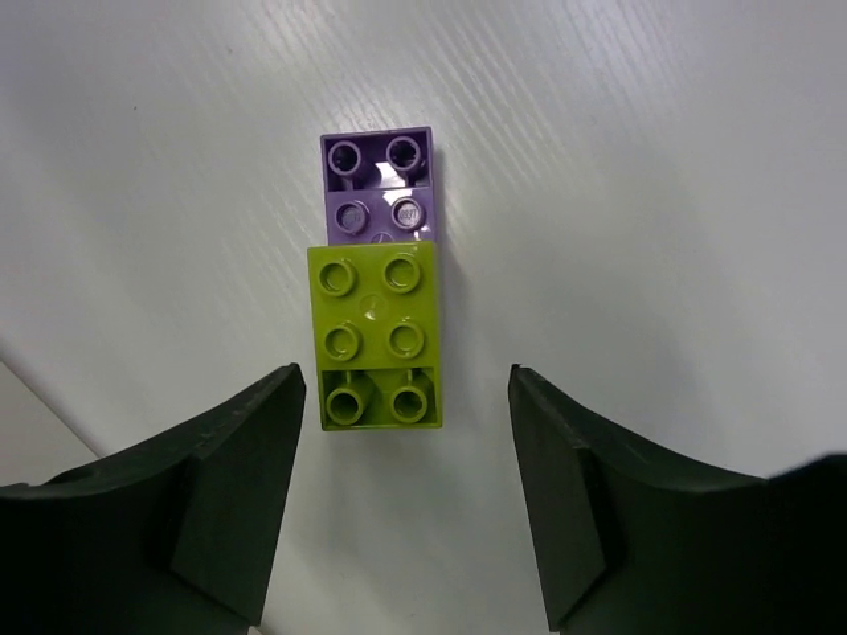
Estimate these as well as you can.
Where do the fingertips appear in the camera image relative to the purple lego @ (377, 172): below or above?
below
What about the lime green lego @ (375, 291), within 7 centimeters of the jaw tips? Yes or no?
yes
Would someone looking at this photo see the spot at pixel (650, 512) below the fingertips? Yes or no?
yes
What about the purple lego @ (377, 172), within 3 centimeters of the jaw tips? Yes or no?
no
